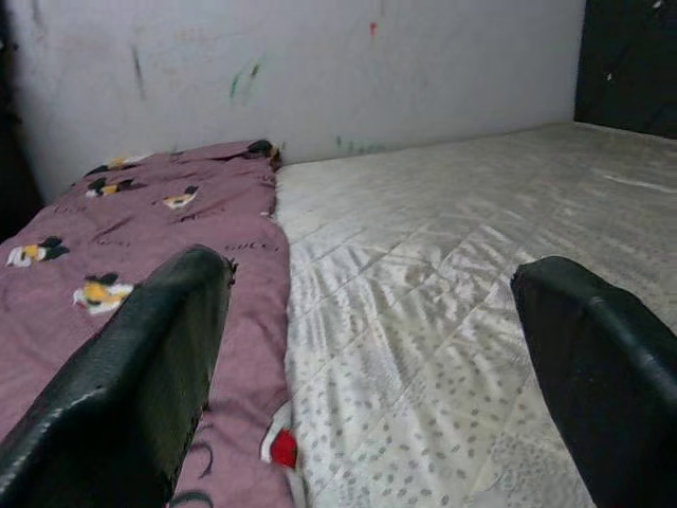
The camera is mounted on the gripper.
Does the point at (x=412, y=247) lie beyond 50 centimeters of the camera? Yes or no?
yes

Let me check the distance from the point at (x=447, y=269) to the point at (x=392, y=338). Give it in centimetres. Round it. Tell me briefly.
It comes to 19 centimeters.

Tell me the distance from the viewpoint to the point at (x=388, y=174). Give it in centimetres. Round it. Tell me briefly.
It's about 120 centimeters away.

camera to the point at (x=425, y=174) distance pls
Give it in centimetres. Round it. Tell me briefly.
116 centimeters or so.

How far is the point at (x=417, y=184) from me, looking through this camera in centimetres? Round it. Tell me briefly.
Looks like 108 centimeters.

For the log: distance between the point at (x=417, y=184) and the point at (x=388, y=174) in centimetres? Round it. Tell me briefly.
Roughly 14 centimeters in a straight line.

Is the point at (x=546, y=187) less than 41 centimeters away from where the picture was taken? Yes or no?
no

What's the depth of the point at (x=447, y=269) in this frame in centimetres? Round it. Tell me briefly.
The camera is 67 centimeters from the point at (x=447, y=269).

